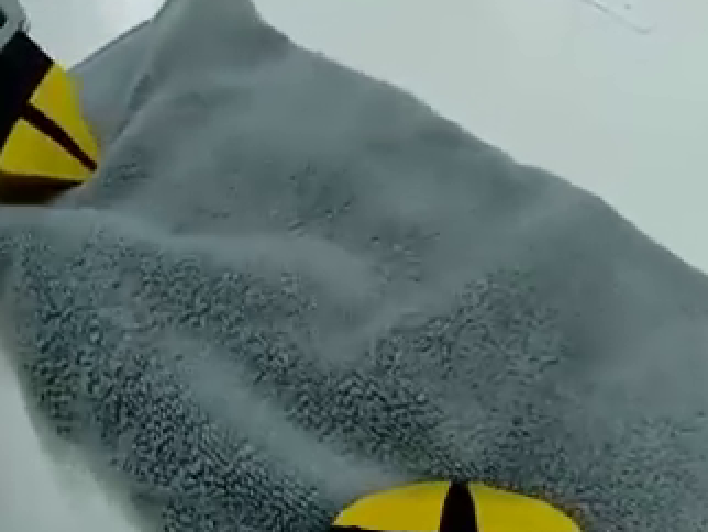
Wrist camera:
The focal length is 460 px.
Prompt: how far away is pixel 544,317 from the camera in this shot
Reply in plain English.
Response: Approximately 5 inches.

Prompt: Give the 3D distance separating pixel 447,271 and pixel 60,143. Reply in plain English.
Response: About 6 inches apart.

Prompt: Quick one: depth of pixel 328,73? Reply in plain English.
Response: Roughly 8 inches from the viewpoint.

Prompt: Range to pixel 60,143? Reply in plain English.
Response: About 6 inches from the camera.

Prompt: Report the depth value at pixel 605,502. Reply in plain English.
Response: The camera is 4 inches from pixel 605,502.

